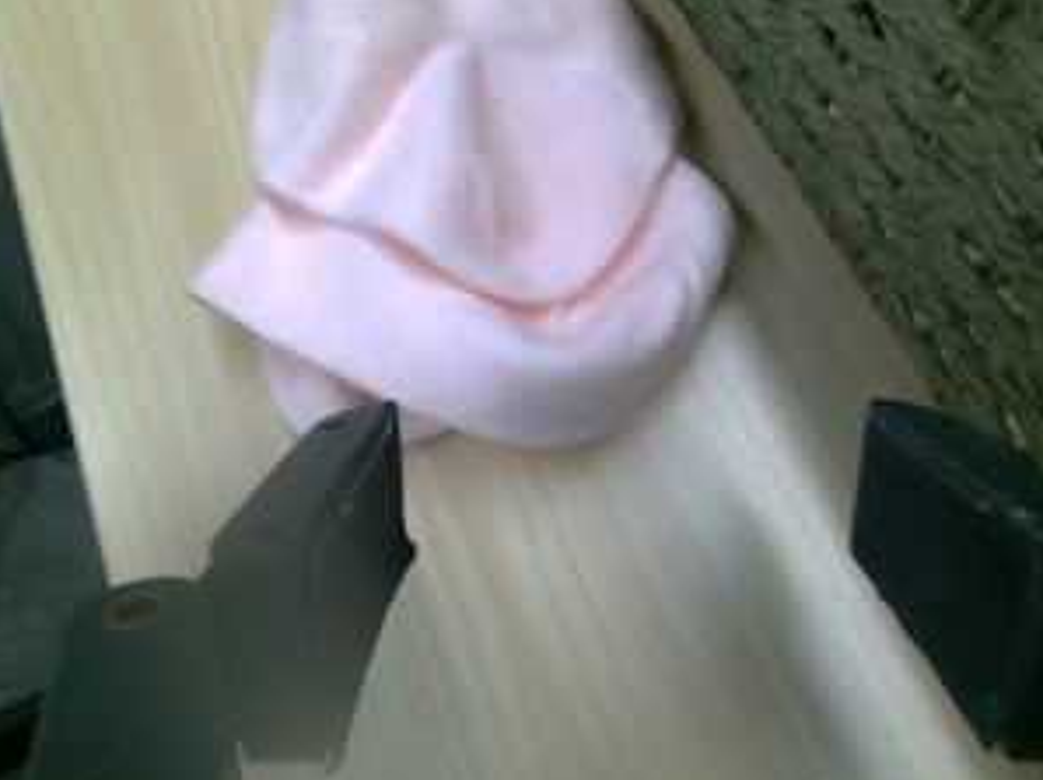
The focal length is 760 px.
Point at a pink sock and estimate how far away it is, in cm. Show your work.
Location: (481, 215)
Edges: (246, 216), (729, 216)
Span in pixels = 729 − 246 = 483 px
True span ≈ 9.9 cm
Distance from the camera = focal length × true span ÷ span in pixels = 760 × 9.9 ÷ 483 = 15.6 cm
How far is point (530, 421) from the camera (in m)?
0.147
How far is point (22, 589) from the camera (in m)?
0.239
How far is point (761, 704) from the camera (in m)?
0.132
